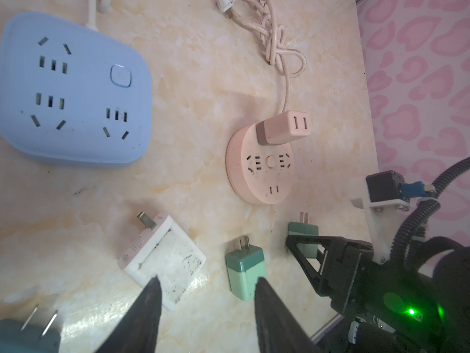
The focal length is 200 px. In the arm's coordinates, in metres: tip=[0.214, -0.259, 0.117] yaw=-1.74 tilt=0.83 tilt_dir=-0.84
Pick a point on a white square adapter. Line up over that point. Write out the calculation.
White square adapter: at (162, 254)
Going straight down, the gripper lands at: (154, 255)
Error right in the image ≈ 0.007 m
Error up in the image ≈ 0.001 m
Image right, in the arm's axes = (cos(yaw), sin(yaw)) = (cos(-1.74), sin(-1.74)) = (-0.168, -0.986)
Image up, in the arm's axes = (-sin(yaw), cos(yaw)) = (0.986, -0.168)
Move = error right × image right + error up × image up = 0.007 × (-0.168, -0.986) + 0.001 × (0.986, -0.168) = (0.000, -0.007) m
Goal = tip + move = (0.214, -0.259) + (0.000, -0.007) = (0.214, -0.266) m
Distance to move = √(0.000² + (-0.007)²) = 0.007 m
Already lined up (within 0.02 m)? 0.007 < 0.02, so yes
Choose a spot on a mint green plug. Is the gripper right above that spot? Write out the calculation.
Mint green plug: at (244, 260)
Going straight down, the gripper lands at: (154, 255)
Error right in the image ≈ 0.102 m
Error up in the image ≈ -0.018 m
Image right, in the arm's axes = (cos(yaw), sin(yaw)) = (cos(-1.74), sin(-1.74)) = (-0.168, -0.986)
Image up, in the arm's axes = (-sin(yaw), cos(yaw)) = (0.986, -0.168)
Move = error right × image right + error up × image up = 0.102 × (-0.168, -0.986) + (-0.018) × (0.986, -0.168) = (-0.035, -0.098) m
Goal = tip + move = (0.214, -0.259) + (-0.035, -0.098) = (0.179, -0.357) m
Distance to move = √((-0.035)² + (-0.098)²) = 0.104 m
Lined up (within 0.02 m)? 0.104 ≥ 0.02, so no
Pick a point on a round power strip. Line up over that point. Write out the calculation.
Round power strip: at (260, 167)
Going straight down, the gripper lands at: (154, 255)
Error right in the image ≈ 0.127 m
Error up in the image ≈ 0.081 m
Image right, in the arm's axes = (cos(yaw), sin(yaw)) = (cos(-1.74), sin(-1.74)) = (-0.168, -0.986)
Image up, in the arm's axes = (-sin(yaw), cos(yaw)) = (0.986, -0.168)
Move = error right × image right + error up × image up = 0.127 × (-0.168, -0.986) + 0.081 × (0.986, -0.168) = (0.059, -0.139) m
Goal = tip + move = (0.214, -0.259) + (0.059, -0.139) = (0.273, -0.398) m
Distance to move = √(0.059² + (-0.139)²) = 0.151 m
Already lined up (within 0.02 m)? 0.151 ≥ 0.02, so no
